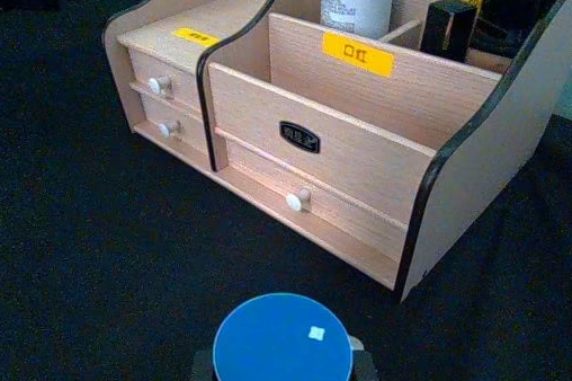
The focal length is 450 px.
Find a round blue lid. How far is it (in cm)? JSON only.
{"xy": [283, 352], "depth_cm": 14.8}
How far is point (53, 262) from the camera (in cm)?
28.9
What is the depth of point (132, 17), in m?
0.344
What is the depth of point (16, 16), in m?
0.645
